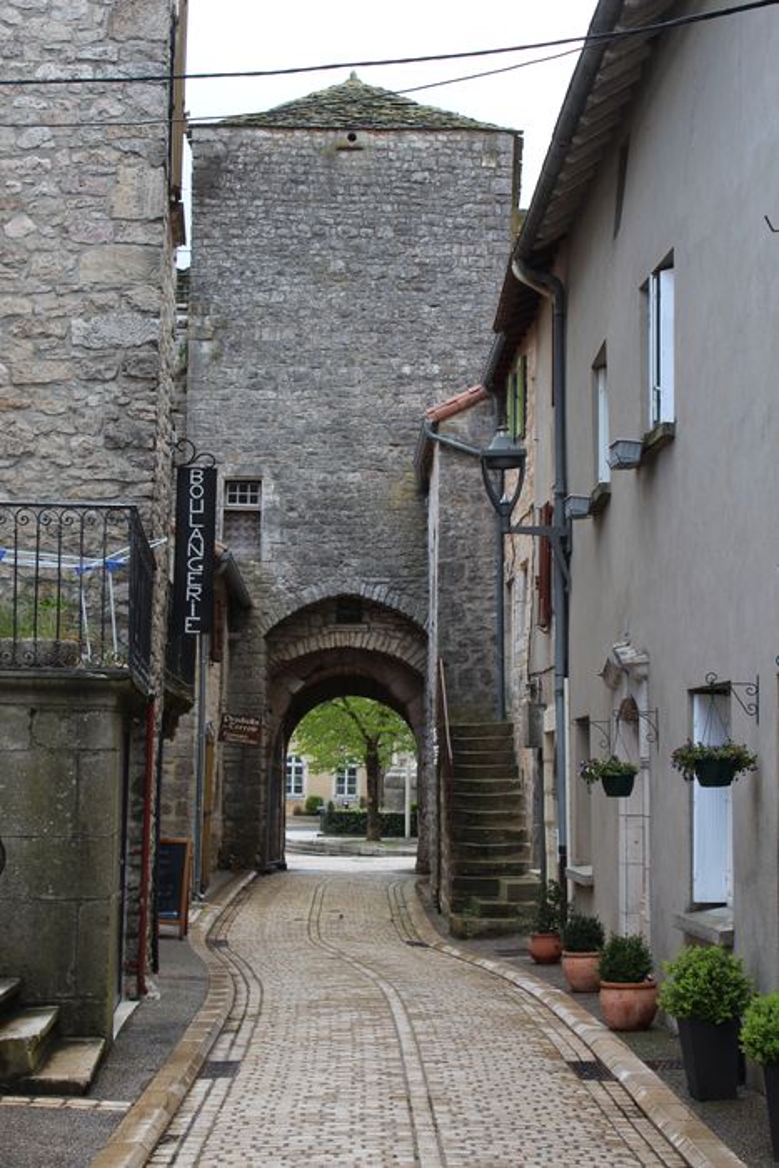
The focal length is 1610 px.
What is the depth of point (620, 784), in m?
10.297
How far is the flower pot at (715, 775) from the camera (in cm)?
770.7
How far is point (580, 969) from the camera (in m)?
11.148
